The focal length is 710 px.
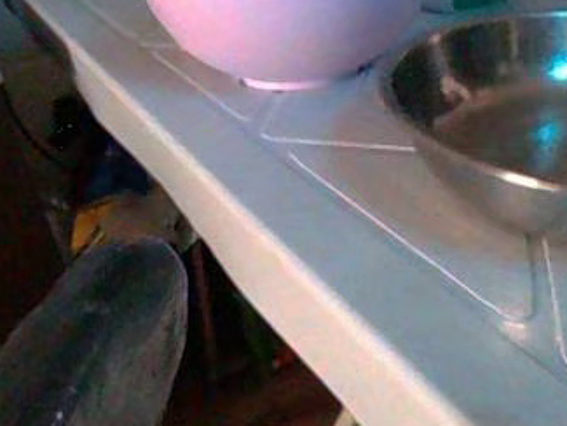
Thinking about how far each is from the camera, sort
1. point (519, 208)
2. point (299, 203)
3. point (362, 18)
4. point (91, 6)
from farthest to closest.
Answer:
point (91, 6) > point (362, 18) > point (299, 203) > point (519, 208)

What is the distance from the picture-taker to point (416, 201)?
0.235m

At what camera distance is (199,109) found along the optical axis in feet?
1.083

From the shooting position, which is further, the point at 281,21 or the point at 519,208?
the point at 281,21

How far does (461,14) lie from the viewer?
1.307ft

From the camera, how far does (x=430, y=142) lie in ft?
0.706

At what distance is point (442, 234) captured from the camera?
217 millimetres

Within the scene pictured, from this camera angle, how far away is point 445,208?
230 mm

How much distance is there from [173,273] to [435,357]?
0.314ft

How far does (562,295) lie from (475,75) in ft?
0.435

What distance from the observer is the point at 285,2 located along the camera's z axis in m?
0.281

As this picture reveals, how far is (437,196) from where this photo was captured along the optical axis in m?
0.237

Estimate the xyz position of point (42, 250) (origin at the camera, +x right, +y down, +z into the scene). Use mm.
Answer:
(-162, 26, 498)

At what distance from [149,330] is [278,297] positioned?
15.2 centimetres

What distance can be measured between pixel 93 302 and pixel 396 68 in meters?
0.206

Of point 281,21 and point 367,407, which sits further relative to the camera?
point 281,21

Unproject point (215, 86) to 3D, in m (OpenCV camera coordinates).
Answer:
(-0.033, -0.061, 0.353)

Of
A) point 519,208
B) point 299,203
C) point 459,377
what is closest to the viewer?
point 459,377

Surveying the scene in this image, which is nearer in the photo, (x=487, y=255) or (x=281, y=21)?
(x=487, y=255)

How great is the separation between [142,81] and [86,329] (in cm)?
31.2

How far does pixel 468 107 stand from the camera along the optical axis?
0.284 m

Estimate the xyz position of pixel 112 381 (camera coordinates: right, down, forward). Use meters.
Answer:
(-0.017, 0.017, 0.074)
